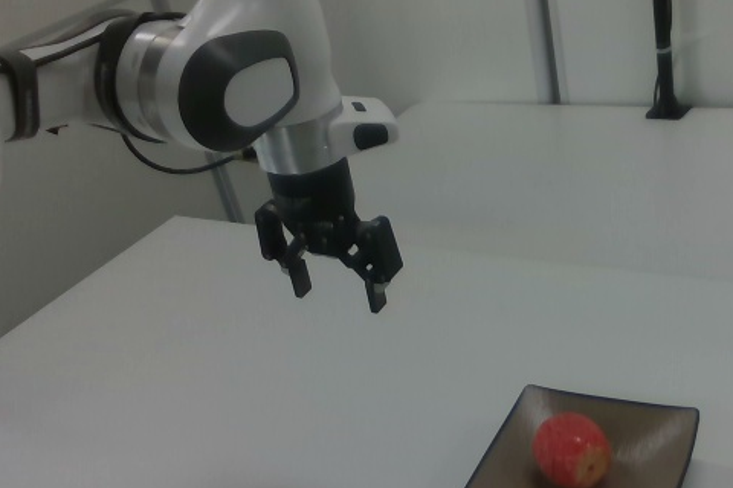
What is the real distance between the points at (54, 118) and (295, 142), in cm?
19.0
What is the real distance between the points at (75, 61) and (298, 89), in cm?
17.3
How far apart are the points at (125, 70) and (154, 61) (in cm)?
3.1
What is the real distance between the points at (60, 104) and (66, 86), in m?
0.015
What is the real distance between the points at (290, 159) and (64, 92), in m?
0.186
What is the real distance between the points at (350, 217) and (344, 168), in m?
0.048
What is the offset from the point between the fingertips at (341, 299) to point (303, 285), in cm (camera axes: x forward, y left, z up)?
1.1, 4.1, 1.4
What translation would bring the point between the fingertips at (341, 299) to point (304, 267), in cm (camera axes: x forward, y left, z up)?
0.8, 3.9, 3.3
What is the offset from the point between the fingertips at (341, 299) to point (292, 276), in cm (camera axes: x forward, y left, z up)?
-0.5, 4.9, 2.3
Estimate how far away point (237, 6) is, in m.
0.716
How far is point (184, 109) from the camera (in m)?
0.692
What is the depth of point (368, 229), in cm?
85.9
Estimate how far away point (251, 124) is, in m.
0.721
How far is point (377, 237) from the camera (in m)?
0.866
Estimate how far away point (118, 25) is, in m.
0.744
